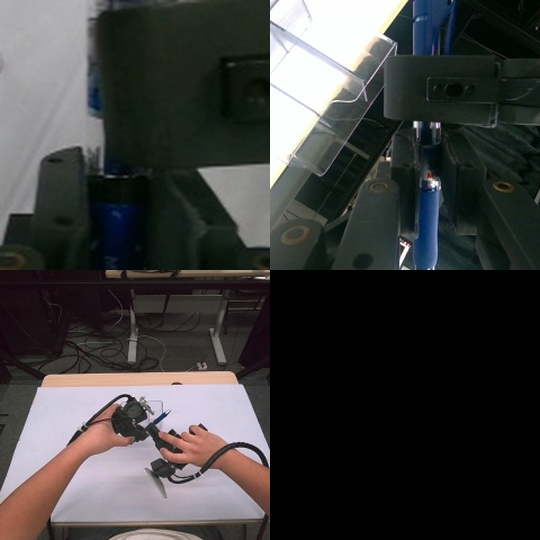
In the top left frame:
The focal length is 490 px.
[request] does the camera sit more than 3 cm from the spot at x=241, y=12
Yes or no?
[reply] Yes.
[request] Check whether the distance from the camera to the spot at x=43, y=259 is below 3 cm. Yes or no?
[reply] No.
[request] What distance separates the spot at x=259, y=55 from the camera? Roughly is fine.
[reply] 7 cm.
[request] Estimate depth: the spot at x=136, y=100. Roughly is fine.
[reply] 7 cm.
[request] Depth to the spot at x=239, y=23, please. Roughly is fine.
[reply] 7 cm.
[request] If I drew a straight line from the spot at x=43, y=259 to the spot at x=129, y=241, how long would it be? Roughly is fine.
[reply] 3 cm.
